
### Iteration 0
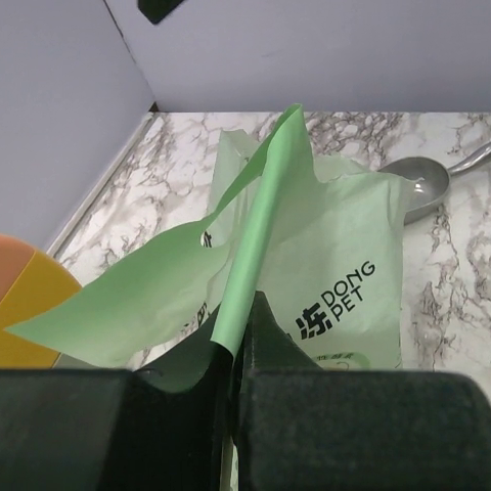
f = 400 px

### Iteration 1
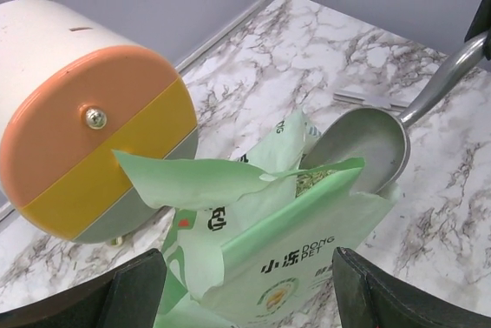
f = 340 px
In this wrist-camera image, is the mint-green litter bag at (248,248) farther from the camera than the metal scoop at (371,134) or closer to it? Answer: closer
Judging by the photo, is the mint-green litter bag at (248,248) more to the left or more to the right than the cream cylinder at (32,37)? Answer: right
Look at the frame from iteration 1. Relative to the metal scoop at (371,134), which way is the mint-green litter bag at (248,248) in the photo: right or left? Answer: left
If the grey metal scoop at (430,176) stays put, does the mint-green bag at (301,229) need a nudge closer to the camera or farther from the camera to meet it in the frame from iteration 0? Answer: farther
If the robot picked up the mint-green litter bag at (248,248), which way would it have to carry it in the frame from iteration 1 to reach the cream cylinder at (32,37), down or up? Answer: up
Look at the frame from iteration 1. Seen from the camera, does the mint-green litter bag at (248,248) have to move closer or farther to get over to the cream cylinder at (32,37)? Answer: farther
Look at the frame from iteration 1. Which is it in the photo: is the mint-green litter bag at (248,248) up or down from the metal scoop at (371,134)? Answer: down
